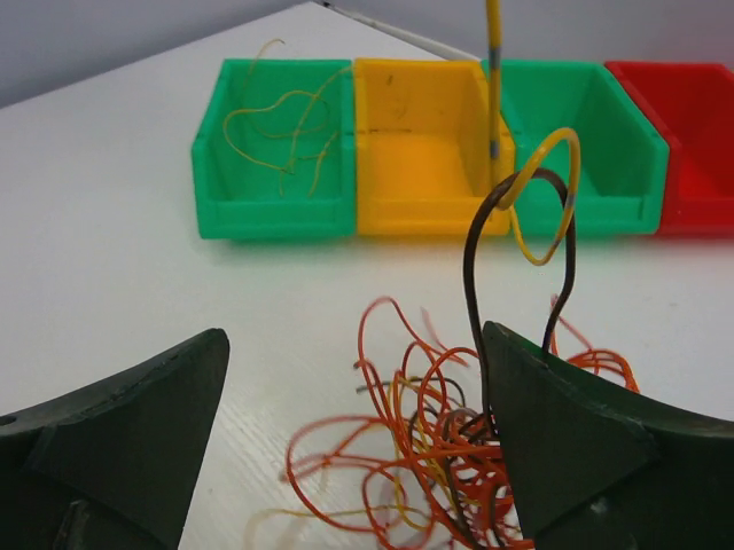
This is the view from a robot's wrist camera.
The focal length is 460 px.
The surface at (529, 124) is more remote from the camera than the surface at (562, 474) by 38.1 cm.
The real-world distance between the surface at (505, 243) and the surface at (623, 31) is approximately 29.5 cm.
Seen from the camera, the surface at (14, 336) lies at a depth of 31.5 cm.
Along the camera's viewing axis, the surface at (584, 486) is 7.9 cm out.
